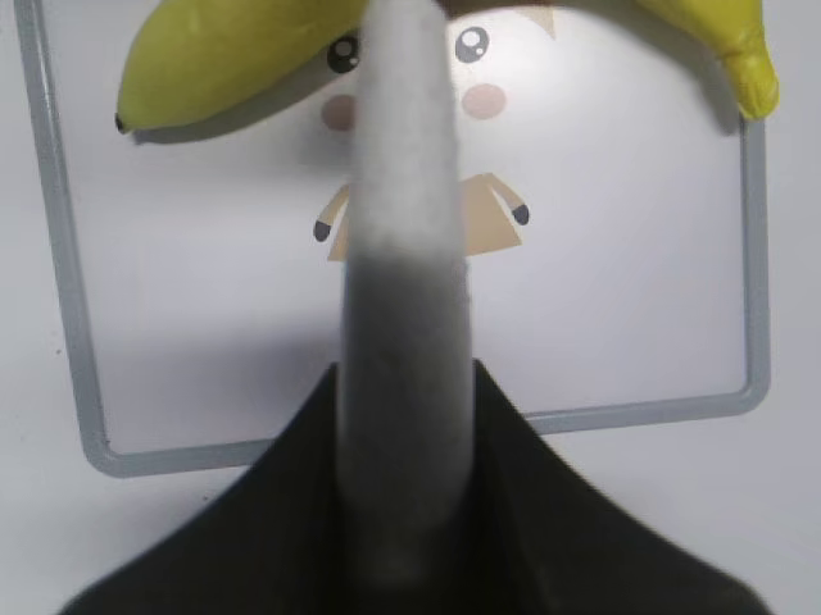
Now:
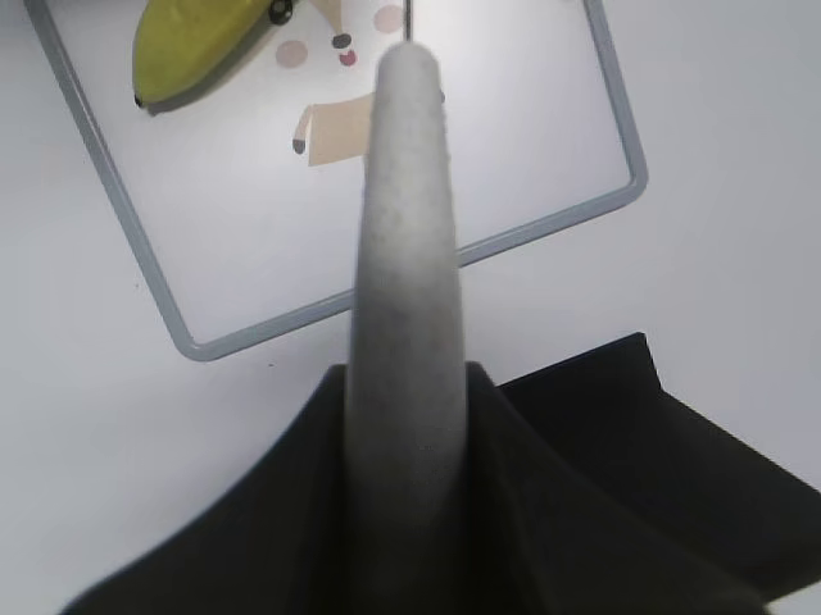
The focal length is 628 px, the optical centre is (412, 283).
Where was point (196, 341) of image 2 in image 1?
[114, 449]
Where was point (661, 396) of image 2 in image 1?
out of view
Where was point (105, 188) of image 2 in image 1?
[49, 222]
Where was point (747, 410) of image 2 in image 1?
out of view
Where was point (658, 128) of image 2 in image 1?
[796, 325]
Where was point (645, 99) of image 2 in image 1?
[790, 283]
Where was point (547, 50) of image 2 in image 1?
[680, 191]
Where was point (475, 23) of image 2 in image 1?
[595, 133]
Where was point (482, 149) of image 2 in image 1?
[562, 295]
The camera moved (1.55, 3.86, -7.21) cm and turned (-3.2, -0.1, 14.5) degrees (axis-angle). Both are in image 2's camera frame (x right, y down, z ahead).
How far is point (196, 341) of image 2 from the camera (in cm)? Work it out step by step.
Same point in image 1: (114, 449)
Lens distortion: small
With the camera's turn undone = (114, 449) rotated by (3.2, 0.1, -14.5) degrees = (166, 480)
Shift in y = 480 - 341 = 139 px
Pixels from centre = 480 - 283 = 197 px
Depth = (focal length * move down - pixels from centre * move ahead) / shift = (628 * 3.86 - 197 * (-7.21)) / 139 = (2424.08 - (-1420.37)) / 139 = 3844.45 / 139 = 27.7 cm
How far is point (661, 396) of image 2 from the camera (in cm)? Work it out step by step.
Same point in image 1: out of view, so can't triangulate
Estimated depth ~ 29.2 cm
